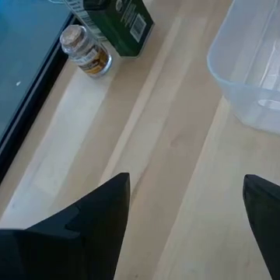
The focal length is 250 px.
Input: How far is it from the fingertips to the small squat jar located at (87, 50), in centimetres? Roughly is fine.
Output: around 25 centimetres
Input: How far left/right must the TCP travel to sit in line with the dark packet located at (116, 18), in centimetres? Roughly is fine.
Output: 5 centimetres left
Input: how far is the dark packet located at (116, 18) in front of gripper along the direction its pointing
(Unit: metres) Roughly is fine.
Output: around 0.20 metres
